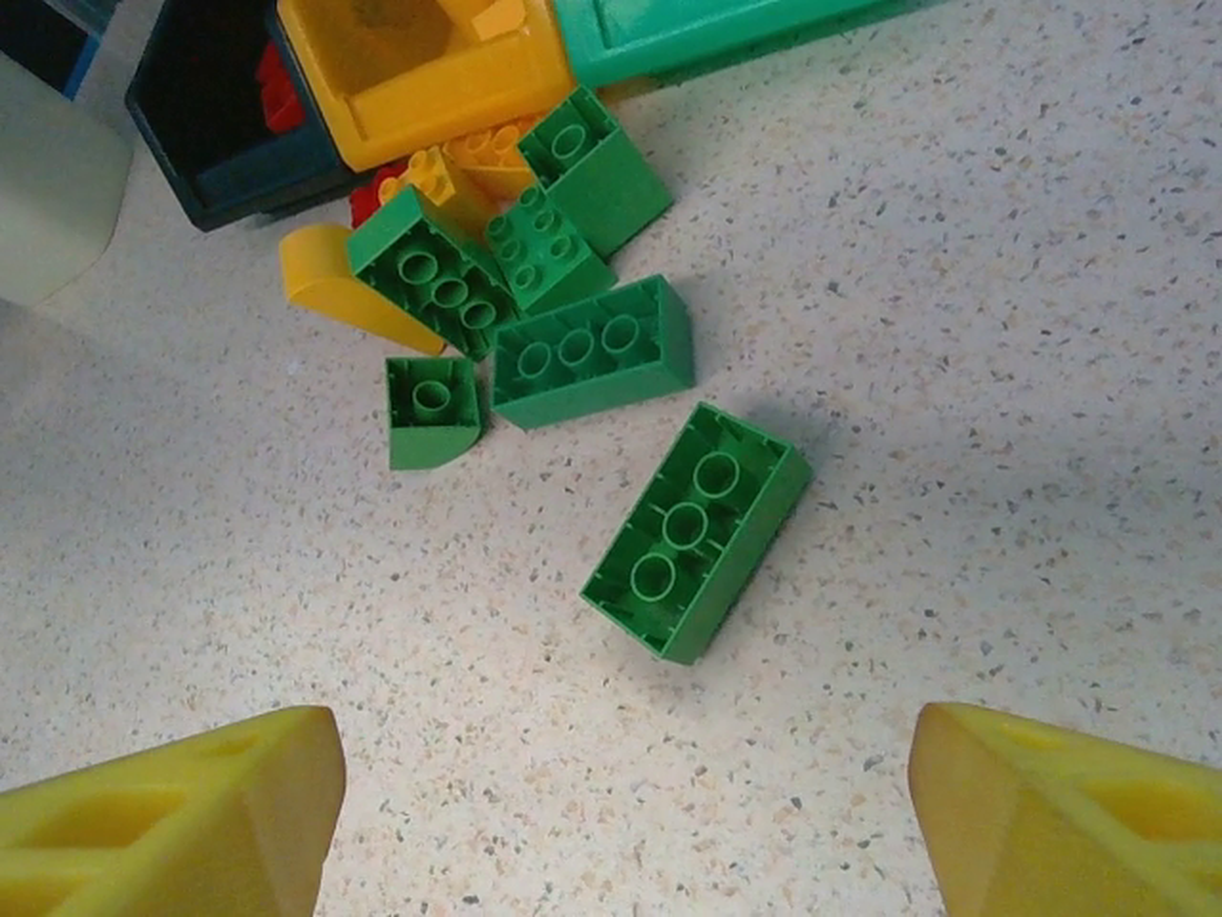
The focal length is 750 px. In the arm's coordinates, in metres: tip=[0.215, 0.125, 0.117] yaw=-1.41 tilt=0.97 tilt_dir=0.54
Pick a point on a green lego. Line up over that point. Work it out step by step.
Green lego: pixel (694, 539)
Where the gripper would land: (842, 767)
Offset right in the picture ~ -0.032 m
Offset up in the picture ~ 0.061 m
Picture right, in the arm's axes = (cos(yaw), sin(yaw)) = (cos(-1.41), sin(-1.41)) = (0.160, -0.987)
Picture up, in the arm's axes = (-sin(yaw), cos(yaw)) = (0.987, 0.160)
Move = offset right * picture right + offset up * picture up = -0.032 * (0.160, -0.987) + 0.061 * (0.987, 0.160) = (0.055, 0.041) m
Goal = tip + move = (0.215, 0.125) + (0.055, 0.041) = (0.270, 0.166) m
Distance to move = sqrt(0.055**2 + 0.041**2) = 0.069 m
Already lined up (within 0.02 m)? 0.069 >= 0.02, so no
